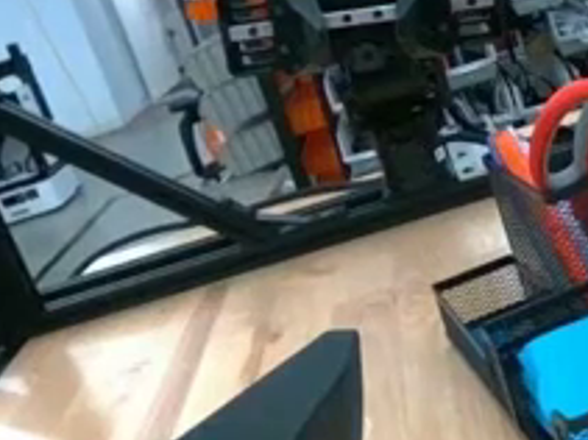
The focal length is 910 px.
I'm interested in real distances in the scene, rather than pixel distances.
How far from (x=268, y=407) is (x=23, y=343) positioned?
0.759 metres

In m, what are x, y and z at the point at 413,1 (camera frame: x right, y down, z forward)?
(0.075, -0.134, 0.555)

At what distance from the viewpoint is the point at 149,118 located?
572.2 cm

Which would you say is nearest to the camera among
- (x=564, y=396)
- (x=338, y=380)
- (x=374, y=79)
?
(x=338, y=380)

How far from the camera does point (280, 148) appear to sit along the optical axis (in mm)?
2867

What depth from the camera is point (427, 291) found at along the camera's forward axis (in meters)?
0.610

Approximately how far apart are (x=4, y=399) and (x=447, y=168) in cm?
38.2

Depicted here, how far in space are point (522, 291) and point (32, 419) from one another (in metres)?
0.341

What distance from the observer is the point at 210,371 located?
61.3 centimetres

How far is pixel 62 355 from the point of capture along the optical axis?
2.425 feet

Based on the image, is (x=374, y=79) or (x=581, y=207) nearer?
(x=581, y=207)

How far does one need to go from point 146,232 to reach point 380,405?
0.501 metres

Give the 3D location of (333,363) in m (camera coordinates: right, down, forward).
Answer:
(0.004, 0.015, 0.096)

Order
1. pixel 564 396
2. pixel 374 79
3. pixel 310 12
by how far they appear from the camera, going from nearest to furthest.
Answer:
1. pixel 564 396
2. pixel 310 12
3. pixel 374 79

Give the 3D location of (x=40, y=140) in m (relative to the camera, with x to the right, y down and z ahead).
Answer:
(-0.196, -0.063, 0.763)

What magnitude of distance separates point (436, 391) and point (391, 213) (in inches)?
11.34

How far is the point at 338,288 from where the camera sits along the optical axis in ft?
2.202

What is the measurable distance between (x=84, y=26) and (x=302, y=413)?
5773 millimetres

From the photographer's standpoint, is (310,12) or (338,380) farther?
(310,12)

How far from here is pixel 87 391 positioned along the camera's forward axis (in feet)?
2.152

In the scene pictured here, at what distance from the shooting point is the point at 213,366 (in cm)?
62.1

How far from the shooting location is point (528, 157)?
410 mm

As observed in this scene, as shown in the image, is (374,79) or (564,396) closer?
(564,396)
